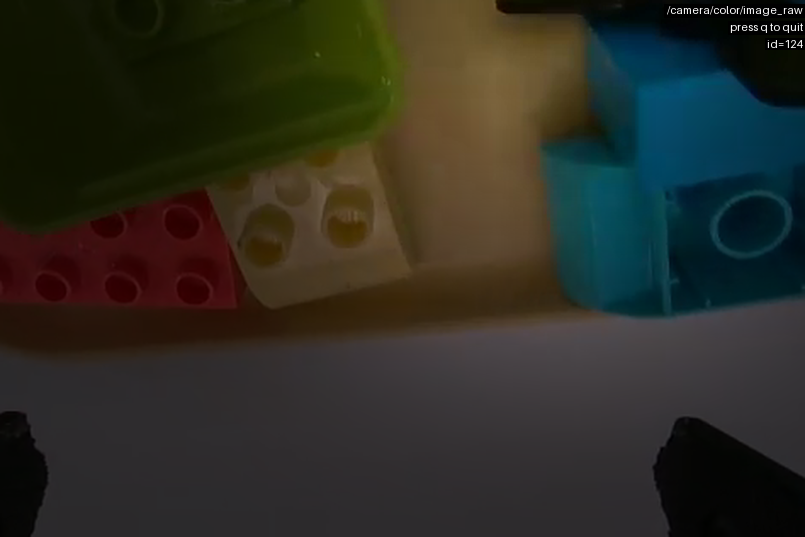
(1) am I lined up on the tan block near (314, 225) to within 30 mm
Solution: Yep.
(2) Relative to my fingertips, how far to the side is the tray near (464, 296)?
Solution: I'd say 26 mm to the right.
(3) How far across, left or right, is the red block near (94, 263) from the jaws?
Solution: Approximately 56 mm to the left.
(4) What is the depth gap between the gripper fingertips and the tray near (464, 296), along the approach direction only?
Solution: About 55 mm, forward only.
